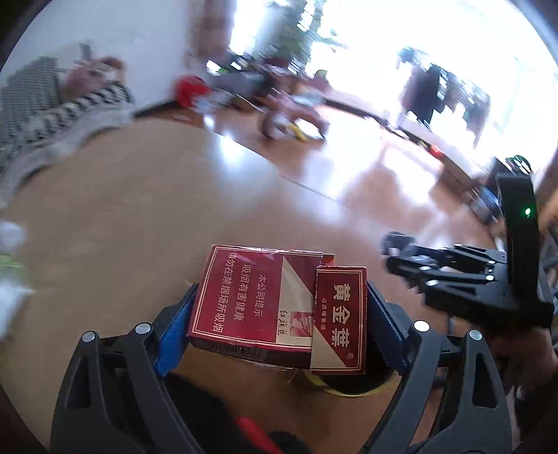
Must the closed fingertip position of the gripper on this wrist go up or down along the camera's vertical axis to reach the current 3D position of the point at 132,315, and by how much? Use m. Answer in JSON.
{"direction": "down", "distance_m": 0.048}

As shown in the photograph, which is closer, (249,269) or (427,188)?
(249,269)

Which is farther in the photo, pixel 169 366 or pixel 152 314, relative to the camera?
pixel 152 314

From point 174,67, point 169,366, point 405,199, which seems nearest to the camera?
point 169,366

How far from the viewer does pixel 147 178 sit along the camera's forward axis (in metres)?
0.29

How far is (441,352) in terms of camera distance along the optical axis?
5.0 cm

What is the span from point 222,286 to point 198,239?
152 mm

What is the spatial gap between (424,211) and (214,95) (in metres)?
2.26

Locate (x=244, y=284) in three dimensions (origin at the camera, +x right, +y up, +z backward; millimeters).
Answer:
(-16, -26, -96)

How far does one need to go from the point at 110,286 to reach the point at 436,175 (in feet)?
8.46

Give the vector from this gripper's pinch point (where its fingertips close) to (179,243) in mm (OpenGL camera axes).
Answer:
(-112, 17, -92)

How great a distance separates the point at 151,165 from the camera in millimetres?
317

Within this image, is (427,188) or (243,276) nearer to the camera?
(243,276)

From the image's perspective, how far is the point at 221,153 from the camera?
37.2 cm

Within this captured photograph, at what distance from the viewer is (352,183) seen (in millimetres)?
1254

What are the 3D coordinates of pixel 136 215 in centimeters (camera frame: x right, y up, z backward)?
(-18.8, 1.5, -23.6)

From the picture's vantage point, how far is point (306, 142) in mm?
1560

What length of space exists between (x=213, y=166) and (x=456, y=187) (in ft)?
7.51

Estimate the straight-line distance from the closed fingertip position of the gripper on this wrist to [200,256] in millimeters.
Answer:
122

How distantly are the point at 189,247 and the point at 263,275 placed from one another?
0.504 feet

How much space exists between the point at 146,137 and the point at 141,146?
0.151 feet

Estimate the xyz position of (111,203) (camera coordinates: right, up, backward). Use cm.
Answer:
(-24.5, 3.5, -24.0)

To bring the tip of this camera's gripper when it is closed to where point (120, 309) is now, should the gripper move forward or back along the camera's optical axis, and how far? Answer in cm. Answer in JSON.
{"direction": "forward", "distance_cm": 2.4}

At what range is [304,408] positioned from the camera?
382mm

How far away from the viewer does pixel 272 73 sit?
1138mm

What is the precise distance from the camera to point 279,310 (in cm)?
8.9

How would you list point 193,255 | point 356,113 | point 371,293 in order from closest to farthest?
1. point 371,293
2. point 193,255
3. point 356,113
